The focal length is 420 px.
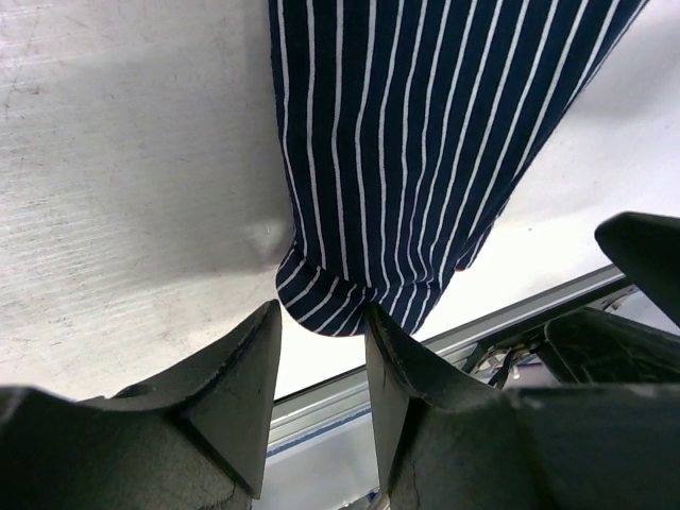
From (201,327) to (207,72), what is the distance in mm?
105

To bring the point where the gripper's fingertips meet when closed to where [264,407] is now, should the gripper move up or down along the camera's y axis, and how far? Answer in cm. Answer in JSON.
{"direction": "down", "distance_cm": 2.3}

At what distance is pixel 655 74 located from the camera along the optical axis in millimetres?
175

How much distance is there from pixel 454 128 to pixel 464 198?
27 mm

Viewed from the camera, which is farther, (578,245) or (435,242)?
(578,245)

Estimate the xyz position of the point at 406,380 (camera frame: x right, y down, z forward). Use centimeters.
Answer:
(1.3, 2.3, 7.8)

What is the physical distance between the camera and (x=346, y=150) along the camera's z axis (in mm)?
117

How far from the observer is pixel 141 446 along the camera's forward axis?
4.9 cm

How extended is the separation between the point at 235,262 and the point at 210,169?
0.139ft

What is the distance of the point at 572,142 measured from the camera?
0.612ft

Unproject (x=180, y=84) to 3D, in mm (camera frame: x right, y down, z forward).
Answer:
(-37, -41, 97)

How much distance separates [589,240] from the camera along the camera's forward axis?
0.942ft

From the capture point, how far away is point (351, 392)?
1.031ft

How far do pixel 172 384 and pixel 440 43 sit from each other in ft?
0.33

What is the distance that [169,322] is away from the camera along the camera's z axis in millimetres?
159

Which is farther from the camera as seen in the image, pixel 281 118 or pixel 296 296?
pixel 296 296

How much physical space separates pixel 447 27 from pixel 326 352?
0.18m

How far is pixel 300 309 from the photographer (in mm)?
155

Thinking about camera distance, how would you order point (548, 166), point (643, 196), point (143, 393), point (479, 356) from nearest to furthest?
point (143, 393)
point (548, 166)
point (643, 196)
point (479, 356)

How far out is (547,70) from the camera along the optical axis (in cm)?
11.7

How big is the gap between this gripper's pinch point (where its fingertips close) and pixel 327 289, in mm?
7

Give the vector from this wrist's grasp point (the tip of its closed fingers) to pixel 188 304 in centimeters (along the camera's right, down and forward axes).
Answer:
(-5.1, 0.0, 0.7)

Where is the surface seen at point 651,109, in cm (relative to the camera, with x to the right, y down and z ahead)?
(14.8, -7.1, 19.5)

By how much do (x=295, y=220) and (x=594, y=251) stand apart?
0.872 feet

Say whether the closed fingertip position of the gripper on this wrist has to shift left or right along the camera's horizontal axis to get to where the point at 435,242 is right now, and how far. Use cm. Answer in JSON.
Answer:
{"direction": "right", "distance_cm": 4.1}

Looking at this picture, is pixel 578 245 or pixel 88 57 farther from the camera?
pixel 578 245

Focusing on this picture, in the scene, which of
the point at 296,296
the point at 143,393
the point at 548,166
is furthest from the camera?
the point at 548,166
